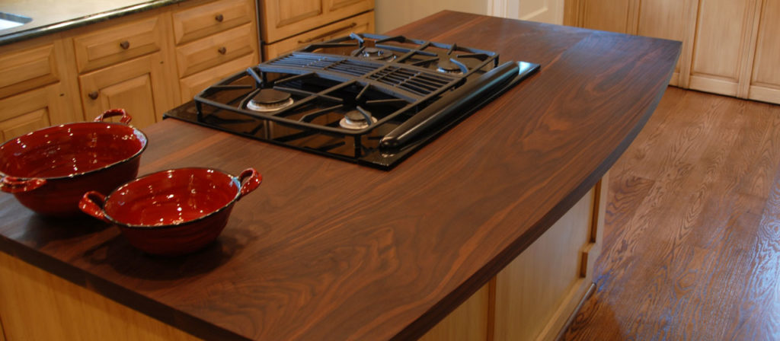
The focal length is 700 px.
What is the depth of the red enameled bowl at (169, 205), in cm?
105.0
